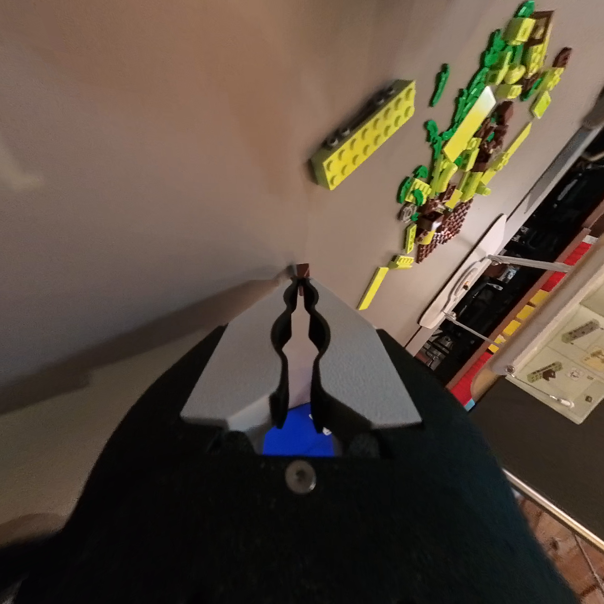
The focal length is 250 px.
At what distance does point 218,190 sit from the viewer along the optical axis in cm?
10.4

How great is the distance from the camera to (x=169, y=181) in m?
0.092

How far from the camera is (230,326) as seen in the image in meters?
0.095

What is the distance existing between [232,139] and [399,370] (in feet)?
0.336

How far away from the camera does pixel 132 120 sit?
0.252ft

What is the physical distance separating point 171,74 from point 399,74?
4.48 inches

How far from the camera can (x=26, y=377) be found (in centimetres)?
9.7

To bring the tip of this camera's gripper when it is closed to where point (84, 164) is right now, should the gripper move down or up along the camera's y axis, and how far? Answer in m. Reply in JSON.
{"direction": "up", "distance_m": 0.026}

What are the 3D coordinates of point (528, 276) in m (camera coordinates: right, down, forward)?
(1.323, -0.150, 1.481)

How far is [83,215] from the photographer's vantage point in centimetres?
8.2

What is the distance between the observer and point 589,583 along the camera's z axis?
3.204 meters

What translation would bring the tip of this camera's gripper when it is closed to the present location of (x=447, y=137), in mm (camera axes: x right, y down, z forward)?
(105, -104, 30)

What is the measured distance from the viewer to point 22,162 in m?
0.068

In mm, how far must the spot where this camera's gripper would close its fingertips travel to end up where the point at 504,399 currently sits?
399

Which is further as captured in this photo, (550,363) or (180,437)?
(550,363)

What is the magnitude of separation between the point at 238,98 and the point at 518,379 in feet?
1.541

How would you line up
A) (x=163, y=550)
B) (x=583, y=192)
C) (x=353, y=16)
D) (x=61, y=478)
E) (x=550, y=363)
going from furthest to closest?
1. (x=583, y=192)
2. (x=550, y=363)
3. (x=61, y=478)
4. (x=353, y=16)
5. (x=163, y=550)

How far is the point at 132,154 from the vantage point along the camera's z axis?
0.081m

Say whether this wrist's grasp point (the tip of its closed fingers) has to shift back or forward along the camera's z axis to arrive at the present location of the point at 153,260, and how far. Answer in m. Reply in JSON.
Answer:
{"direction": "back", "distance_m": 0.049}

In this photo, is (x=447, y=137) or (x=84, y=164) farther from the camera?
(x=447, y=137)

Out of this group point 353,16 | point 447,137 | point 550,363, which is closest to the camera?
point 353,16

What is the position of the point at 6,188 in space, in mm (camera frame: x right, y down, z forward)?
(-80, -30, 68)

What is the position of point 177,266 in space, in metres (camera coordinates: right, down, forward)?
(-0.055, -0.016, 0.112)

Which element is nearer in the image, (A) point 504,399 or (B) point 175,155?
(B) point 175,155

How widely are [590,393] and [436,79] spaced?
1.468 ft

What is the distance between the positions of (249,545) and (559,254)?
1896 mm

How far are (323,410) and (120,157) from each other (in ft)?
0.328
